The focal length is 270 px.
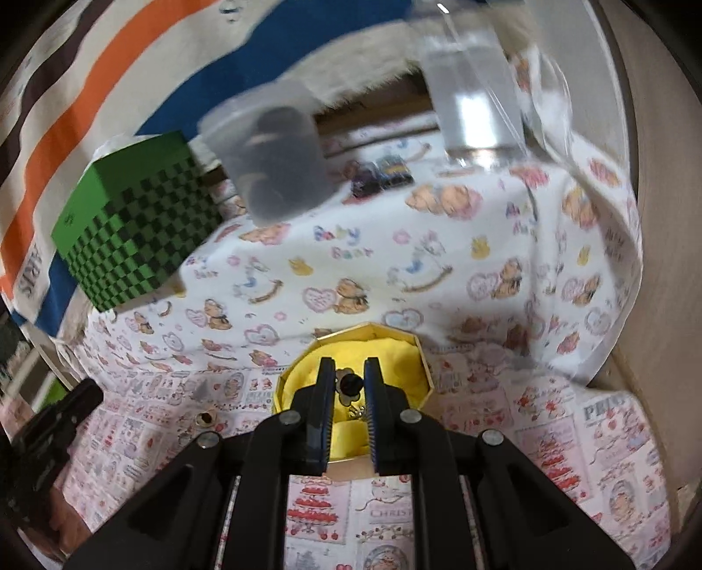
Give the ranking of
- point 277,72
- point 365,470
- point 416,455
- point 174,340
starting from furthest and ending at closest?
point 174,340
point 277,72
point 365,470
point 416,455

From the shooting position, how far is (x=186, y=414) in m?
0.252

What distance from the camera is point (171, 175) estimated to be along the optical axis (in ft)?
0.691

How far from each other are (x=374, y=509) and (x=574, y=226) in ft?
0.807

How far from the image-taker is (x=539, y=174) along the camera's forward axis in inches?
5.25

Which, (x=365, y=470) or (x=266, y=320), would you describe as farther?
(x=266, y=320)

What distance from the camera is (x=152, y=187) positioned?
0.612ft

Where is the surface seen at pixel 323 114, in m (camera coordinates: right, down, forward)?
(-0.033, -0.231, 0.285)

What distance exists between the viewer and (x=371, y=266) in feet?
0.607

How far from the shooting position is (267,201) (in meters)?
0.189

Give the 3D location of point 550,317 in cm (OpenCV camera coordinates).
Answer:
(16.3, 1.7, 17.2)

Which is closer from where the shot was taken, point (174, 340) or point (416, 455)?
point (416, 455)

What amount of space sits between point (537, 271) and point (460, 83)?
153 millimetres

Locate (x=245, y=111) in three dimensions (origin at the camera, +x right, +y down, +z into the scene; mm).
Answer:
(-71, -127, 142)

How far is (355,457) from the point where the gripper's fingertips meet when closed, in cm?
5.6

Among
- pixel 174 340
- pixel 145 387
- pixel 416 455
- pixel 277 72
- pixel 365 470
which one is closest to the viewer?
pixel 416 455

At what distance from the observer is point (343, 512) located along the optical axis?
0.138 metres

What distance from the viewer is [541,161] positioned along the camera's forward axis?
143 mm

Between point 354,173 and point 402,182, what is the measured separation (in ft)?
0.264

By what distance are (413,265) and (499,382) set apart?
4.75 inches

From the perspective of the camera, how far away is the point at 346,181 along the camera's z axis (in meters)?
0.230

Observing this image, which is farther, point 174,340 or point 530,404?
point 174,340

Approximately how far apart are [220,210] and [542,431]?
388 mm

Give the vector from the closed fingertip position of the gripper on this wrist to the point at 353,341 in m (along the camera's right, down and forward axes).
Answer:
(0.003, 0.003, 0.101)

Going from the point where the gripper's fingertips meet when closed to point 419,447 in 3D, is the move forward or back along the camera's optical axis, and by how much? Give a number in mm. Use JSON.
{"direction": "back", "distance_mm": 65}

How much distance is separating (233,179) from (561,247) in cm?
26.2

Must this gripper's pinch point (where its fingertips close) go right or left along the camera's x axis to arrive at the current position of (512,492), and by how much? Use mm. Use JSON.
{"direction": "right", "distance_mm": 38}
